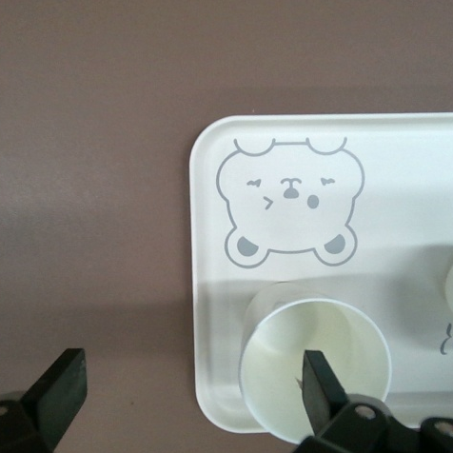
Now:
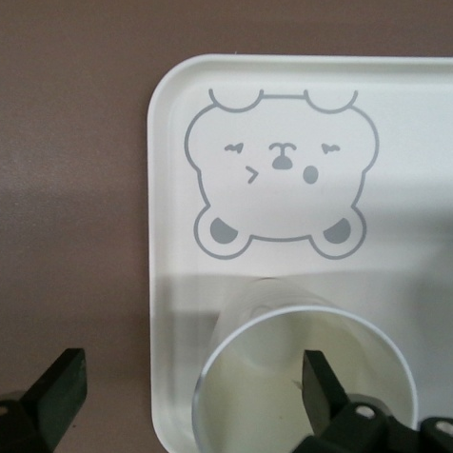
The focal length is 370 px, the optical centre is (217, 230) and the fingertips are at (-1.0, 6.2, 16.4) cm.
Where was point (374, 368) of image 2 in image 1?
[364, 349]
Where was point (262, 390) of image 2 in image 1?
[280, 369]
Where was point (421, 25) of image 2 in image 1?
[392, 88]
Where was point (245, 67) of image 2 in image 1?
[261, 123]
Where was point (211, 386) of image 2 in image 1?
[242, 364]
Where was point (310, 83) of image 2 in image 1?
[311, 133]
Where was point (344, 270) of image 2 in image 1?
[341, 274]
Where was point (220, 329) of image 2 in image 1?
[247, 323]
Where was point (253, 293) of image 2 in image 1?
[271, 294]
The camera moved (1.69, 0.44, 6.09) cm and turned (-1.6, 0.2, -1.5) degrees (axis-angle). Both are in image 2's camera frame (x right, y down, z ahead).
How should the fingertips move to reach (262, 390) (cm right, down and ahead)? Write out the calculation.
In image 1: (280, 369)
Lens distortion: small
With the camera's turn undone = (280, 369) rotated by (1.6, -0.2, 1.5) degrees = (275, 359)
Disparity in y = 359 − 390 = -31 px
Pixels from centre = 359 − 230 = 129 px
Depth = (focal length × move down − pixels from centre × move ahead) ÷ disparity = (370 × 0.44 − 129 × 6.09) ÷ (-31) = (162.8 − 785.61) ÷ (-31) = -622.81 ÷ (-31) = 20.1 cm
Right of the camera = (x − centre x) × depth ÷ focal length = (262 − 217) × 20.1 ÷ 370 = 2.4 cm
Down from the camera = (y − centre y) × depth ÷ focal length = (390 − 230) × 20.1 ÷ 370 = 8.7 cm
From the fingertips = (right, down, depth) − fingertips = (2.4, 8.7, 20.1) − (-1.0, 6.2, 16.4) = (3.4, 2.5, 3.7) cm
If I closed now, would that point be between the fingertips? no
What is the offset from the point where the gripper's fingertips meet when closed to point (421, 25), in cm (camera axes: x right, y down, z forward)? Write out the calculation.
In image 1: (392, 88)
Lens distortion: small
With the camera's turn undone = (392, 88) rotated by (1.6, -0.2, 1.5) degrees = (396, 81)
Disparity in y = 81 − 25 = 56 px
Pixels from centre = 81 − 230 = -149 px
Depth = (focal length × move down − pixels from centre × move ahead) ÷ disparity = (370 × 0.44 − (-149) × 6.09) ÷ 56 = (162.8 − (-907.41)) ÷ 56 = 1070.21 ÷ 56 = 19.1 cm
Right of the camera ≈ 10.7 cm
Down from the camera ≈ -10.7 cm
From the fingertips = (right, down, depth) − fingertips = (10.7, -10.7, 19.1) − (-1.0, 6.2, 16.4) = (11.7, -16.9, 2.7) cm
If I closed now, would that point be between the fingertips? no
